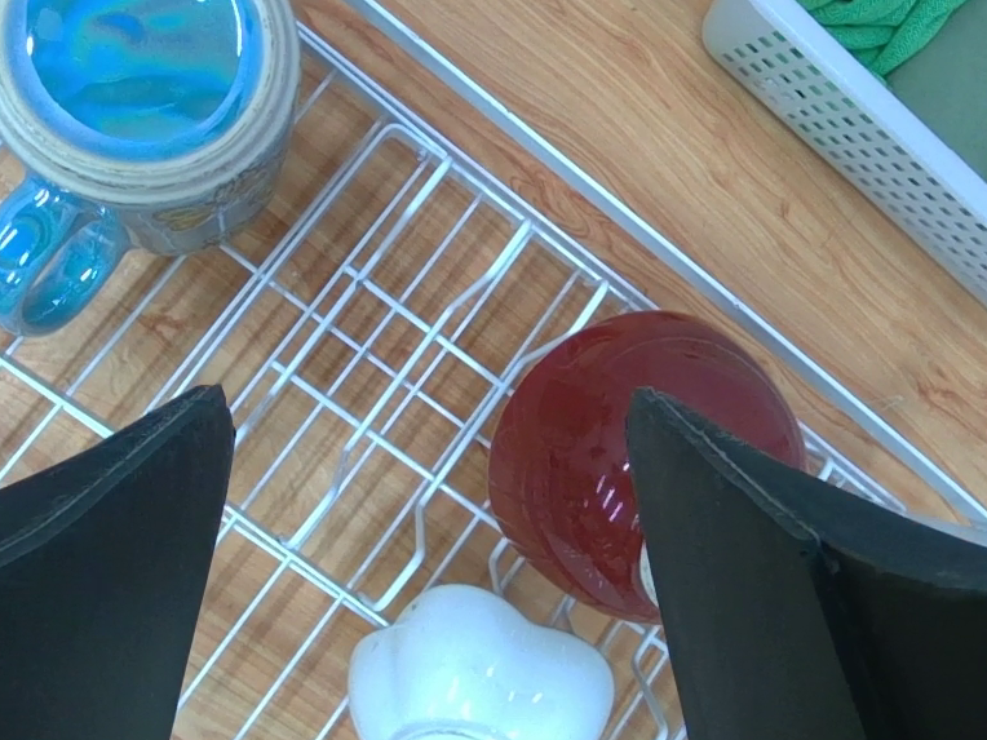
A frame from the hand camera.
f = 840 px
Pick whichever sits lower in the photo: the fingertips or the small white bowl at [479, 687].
the small white bowl at [479, 687]
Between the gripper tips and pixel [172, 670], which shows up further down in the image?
pixel [172, 670]
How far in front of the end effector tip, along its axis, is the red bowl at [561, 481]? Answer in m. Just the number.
0.052
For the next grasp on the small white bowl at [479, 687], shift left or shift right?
right
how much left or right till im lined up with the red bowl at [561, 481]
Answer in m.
right by 0.043
